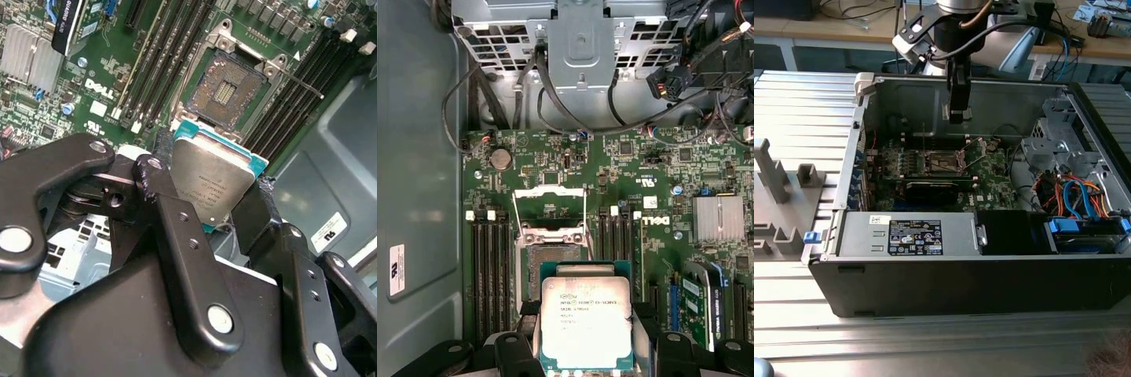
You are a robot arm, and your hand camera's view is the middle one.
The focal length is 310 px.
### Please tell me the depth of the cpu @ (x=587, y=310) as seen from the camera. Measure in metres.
Somewhere near 0.141 m.

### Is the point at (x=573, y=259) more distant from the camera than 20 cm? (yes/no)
Yes

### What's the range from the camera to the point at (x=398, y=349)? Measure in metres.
Depth: 0.198 m.

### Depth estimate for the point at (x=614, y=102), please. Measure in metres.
0.320 m.

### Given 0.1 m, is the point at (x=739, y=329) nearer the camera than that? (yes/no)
No

